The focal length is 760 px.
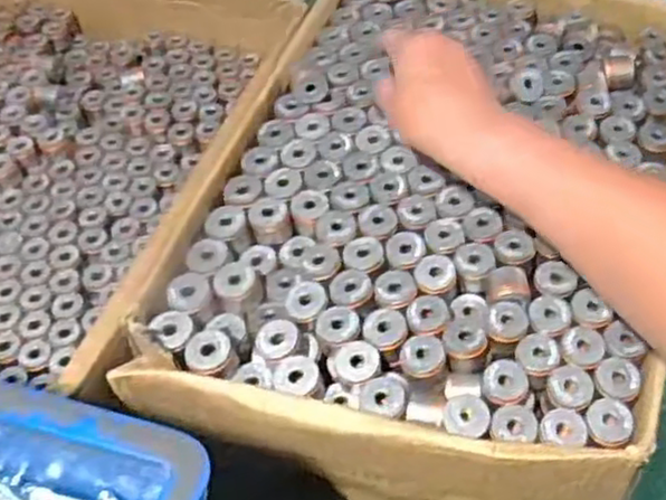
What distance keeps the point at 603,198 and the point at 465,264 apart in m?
0.134

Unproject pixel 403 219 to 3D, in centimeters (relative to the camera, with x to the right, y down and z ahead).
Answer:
(5.2, -2.1, 53.1)

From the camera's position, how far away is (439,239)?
0.518 metres

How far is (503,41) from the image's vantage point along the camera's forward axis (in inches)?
25.07

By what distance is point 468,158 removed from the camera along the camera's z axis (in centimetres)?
44.5

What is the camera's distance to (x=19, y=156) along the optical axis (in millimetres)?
694

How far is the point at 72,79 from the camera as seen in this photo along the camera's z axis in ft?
2.501

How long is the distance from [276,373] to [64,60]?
17.99 inches

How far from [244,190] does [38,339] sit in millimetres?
194

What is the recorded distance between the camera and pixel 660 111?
578 mm

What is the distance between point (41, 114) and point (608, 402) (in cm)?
55.0

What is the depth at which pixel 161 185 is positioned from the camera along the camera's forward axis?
687mm

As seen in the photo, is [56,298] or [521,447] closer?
[521,447]

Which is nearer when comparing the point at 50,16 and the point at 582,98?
the point at 582,98

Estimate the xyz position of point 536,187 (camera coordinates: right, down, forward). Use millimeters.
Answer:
(116, -35, 416)

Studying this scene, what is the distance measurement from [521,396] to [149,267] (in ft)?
0.822

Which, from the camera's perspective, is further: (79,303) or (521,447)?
(79,303)

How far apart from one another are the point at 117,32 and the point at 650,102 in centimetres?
54.6

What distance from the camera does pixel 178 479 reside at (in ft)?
1.043

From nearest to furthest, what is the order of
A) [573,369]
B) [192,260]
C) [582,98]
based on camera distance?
1. [573,369]
2. [192,260]
3. [582,98]

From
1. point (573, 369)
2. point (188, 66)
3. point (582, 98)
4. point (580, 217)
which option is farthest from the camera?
point (188, 66)

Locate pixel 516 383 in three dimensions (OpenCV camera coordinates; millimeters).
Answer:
(113, 81, 451)

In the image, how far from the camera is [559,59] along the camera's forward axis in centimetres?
61.5
